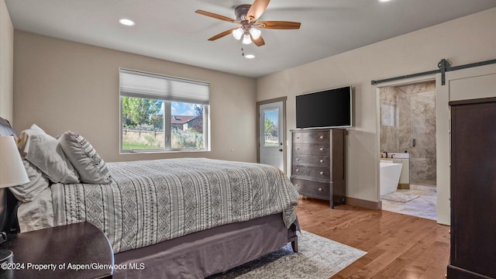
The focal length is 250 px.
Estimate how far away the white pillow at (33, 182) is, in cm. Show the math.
Edge pixels: (40, 170), (14, 196)
Actual size: about 20.3 cm
Size in pixels = sqrt((40 - 14)^2 + (196 - 170)^2) = 37 px
Distance = focal length * actual size / size in pixels = 250 * 20.3 / 37 = 137.2 cm
